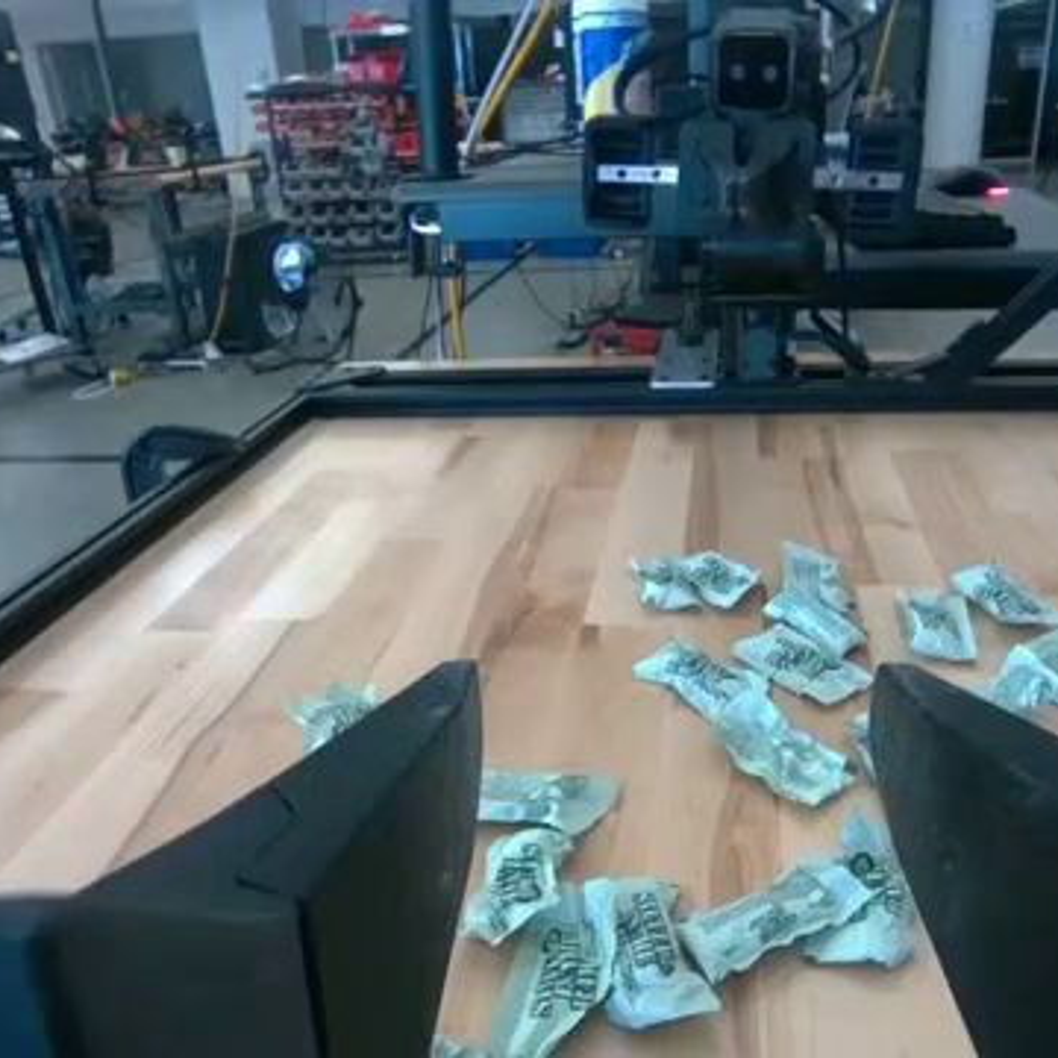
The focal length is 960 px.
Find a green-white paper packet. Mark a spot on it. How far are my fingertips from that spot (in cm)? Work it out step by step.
Where the fingertips would meet: at (682, 704), depth ~ 11.0 cm
Green-white paper packet: at (515, 894), depth ~ 25.6 cm
Ahead = object depth - fingertip depth = 25.6 - 11.0 = 14.6 cm
Right of the fingertips ~ -3.1 cm
Down from the fingertips ~ 7.7 cm
Straight-line distance = sqrt(ahead**2 + right**2 + down**2) = sqrt(14.6**2 + (-3.1)**2 + 7.7**2) = 16.8 cm
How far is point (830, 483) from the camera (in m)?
0.533
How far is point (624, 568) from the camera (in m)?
0.451
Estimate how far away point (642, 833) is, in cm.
29.7
